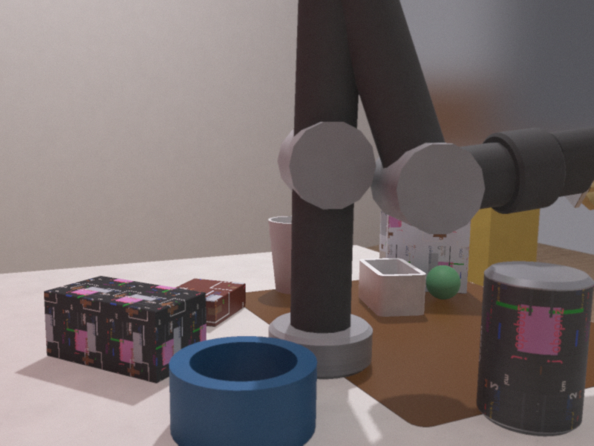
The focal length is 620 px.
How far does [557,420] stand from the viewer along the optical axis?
42.5 centimetres

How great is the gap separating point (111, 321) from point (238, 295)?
207 mm

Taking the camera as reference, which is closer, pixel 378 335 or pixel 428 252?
pixel 378 335

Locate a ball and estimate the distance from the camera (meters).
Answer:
(442,282), 0.758 meters

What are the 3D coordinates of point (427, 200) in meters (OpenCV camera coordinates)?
(0.101, -0.018, 0.480)

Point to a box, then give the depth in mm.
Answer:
(122, 325), 520 mm

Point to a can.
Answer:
(534,346)

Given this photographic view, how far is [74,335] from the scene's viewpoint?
1.801 ft

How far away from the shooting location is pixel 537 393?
16.65 inches

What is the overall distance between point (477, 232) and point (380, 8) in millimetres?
2013

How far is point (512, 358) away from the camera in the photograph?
1.402 ft

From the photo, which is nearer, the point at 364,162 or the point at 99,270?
the point at 364,162

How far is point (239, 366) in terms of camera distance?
477 millimetres

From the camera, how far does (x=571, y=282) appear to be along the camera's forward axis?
0.416 meters

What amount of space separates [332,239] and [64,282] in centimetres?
47.4

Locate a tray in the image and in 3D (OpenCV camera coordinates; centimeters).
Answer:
(392, 287), at (10.8, 7.2, 70.0)

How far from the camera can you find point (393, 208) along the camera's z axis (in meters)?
0.500

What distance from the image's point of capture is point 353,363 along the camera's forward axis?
20.73 inches

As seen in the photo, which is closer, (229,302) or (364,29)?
(364,29)

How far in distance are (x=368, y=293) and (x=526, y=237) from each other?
6.100 feet

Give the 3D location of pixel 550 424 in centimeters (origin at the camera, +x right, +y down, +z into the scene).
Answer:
(17.4, 13.8, 42.5)
